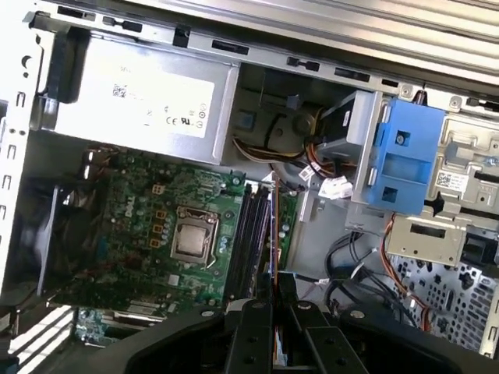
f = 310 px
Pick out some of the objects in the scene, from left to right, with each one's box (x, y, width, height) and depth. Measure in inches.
1. metal computer case: [0, 3, 480, 250], 8.5 in
2. black cooling fan: [5, 178, 96, 117], 9.7 in
3. green motherboard: [52, 151, 193, 167], 15.2 in
4. green motherboard: [74, 308, 46, 39], 15.3 in
5. black cable: [264, 113, 23, 35], 15.1 in
6. green motherboard: [278, 192, 20, 78], 15.2 in
7. black cable: [324, 231, 39, 47], 15.7 in
8. black cable: [324, 280, 16, 28], 14.7 in
9. black cable: [349, 238, 68, 89], 14.9 in
10. black cable: [356, 283, 62, 44], 14.3 in
11. blue plastic drive bracket: [366, 99, 79, 115], 9.1 in
12. multicolored wire bundle: [380, 213, 50, 118], 14.2 in

